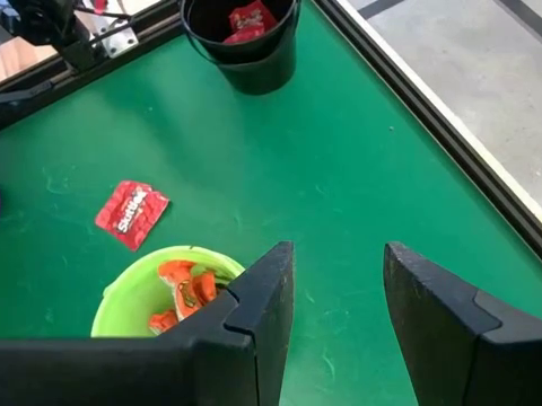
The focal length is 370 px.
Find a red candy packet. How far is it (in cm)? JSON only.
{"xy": [130, 213], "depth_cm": 47.9}
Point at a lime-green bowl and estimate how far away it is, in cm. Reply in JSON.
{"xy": [138, 294], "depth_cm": 35.9}
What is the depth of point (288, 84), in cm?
53.9
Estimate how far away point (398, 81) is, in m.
0.50
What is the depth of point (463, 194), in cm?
44.5
